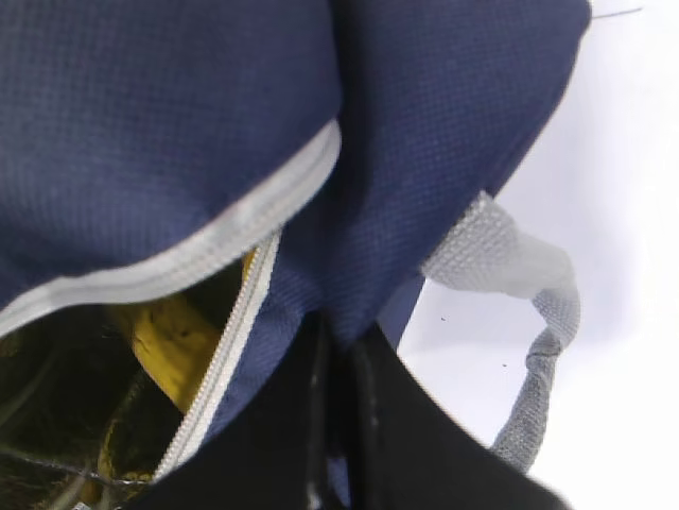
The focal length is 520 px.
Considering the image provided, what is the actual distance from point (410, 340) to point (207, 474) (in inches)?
11.12

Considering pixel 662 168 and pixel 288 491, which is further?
pixel 662 168

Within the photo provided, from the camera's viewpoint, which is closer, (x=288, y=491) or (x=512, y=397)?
(x=288, y=491)

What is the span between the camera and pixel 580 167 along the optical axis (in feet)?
1.08

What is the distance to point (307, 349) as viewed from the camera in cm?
9.7

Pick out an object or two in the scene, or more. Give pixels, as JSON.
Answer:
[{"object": "zipper", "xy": [229, 351]}]

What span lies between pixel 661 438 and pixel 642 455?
1.6 centimetres

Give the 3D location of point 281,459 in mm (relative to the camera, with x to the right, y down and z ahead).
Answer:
(-8, 28, 66)

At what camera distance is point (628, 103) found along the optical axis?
328 millimetres

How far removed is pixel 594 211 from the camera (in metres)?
0.33

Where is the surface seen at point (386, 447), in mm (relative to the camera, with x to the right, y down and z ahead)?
(6, 28, 68)

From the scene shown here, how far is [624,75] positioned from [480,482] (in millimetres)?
337

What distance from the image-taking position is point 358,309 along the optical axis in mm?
109

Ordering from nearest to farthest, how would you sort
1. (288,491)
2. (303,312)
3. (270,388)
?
(288,491) < (270,388) < (303,312)

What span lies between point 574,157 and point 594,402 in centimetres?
15.3

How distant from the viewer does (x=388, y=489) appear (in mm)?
59

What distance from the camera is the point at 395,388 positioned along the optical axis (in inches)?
3.32

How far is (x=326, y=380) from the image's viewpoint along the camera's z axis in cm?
9.0
